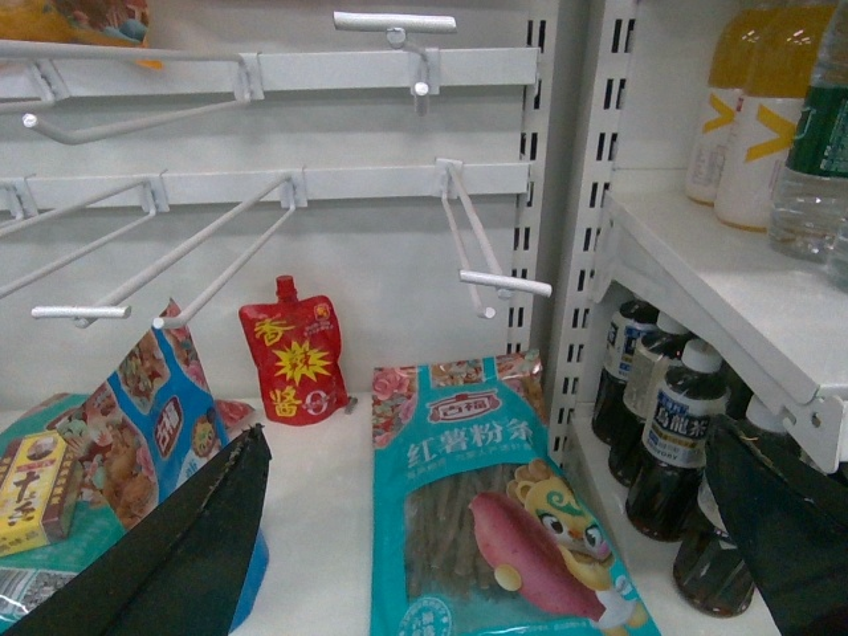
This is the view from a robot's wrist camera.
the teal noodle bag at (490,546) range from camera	16.0 in
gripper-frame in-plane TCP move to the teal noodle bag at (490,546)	1.3 in right, 10.9 in down
